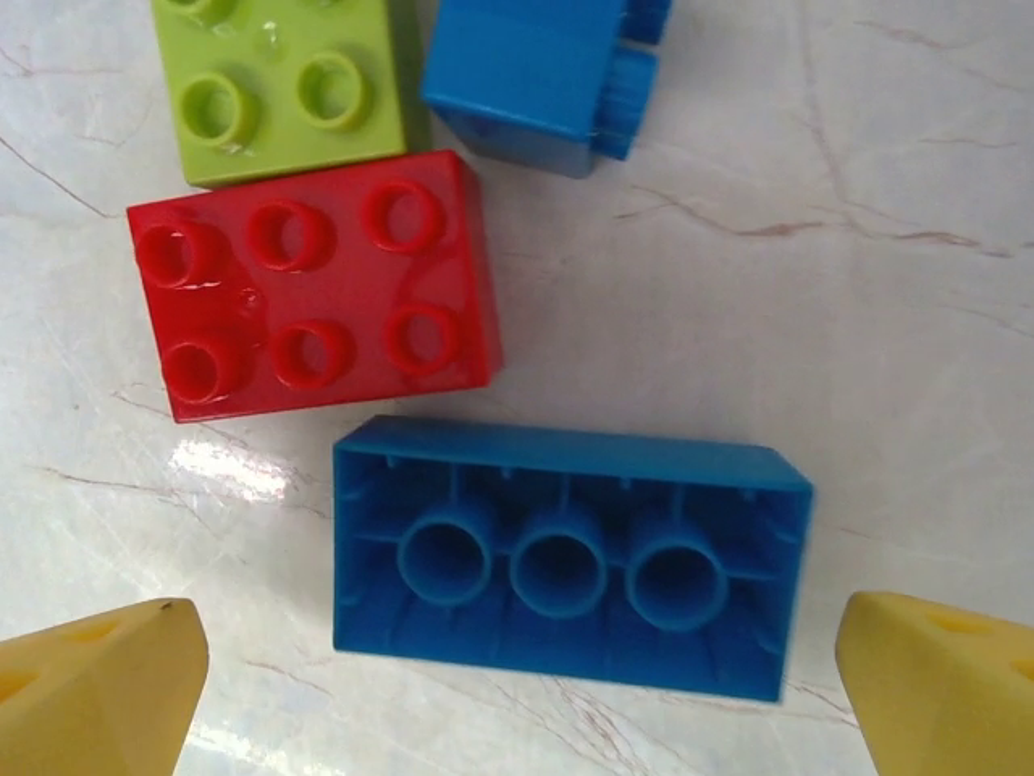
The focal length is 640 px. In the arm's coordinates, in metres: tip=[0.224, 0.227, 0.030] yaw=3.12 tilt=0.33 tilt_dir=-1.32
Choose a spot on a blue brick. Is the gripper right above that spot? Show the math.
Blue brick: pixel (537, 81)
Going straight down, the gripper lands at: (519, 629)
Gap right in the image: about 0.003 m
Gap up in the image: about 0.071 m
Image right, in the arm's axes = (cos(yaw), sin(yaw)) = (cos(3.12), sin(3.12)) = (-1.000, 0.022)
Image up, in the arm's axes = (-sin(yaw), cos(yaw)) = (-0.022, -1.000)
Move = gap right * image right + gap up * image up = 0.003 * (-1.000, 0.022) + 0.071 * (-0.022, -1.000) = (-0.005, -0.071) m
Target = tip + move = (0.224, 0.227) + (-0.005, -0.071) = (0.219, 0.156) m
Length of the move = sqrt((-0.005)^2 + (-0.071)^2) = 0.071 m
Lined up (within 0.02 m)? 0.071 >= 0.02, so no
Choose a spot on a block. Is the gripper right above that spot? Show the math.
Block: pixel (584, 602)
Going straight down, the gripper lands at: (519, 629)
Gap right in the image: about 0.009 m
Gap up in the image: about 0.007 m
Image right, in the arm's axes = (cos(yaw), sin(yaw)) = (cos(3.12), sin(3.12)) = (-1.000, 0.022)
Image up, in the arm's axes = (-sin(yaw), cos(yaw)) = (-0.022, -1.000)
Move = gap right * image right + gap up * image up = 0.009 * (-1.000, 0.022) + 0.007 * (-0.022, -1.000) = (-0.009, -0.007) m
Target = tip + move = (0.224, 0.227) + (-0.009, -0.007) = (0.215, 0.220) m
Length of the move = sqrt((-0.009)^2 + (-0.007)^2) = 0.011 m
Lined up (within 0.02 m)? 0.011 < 0.02, so yes
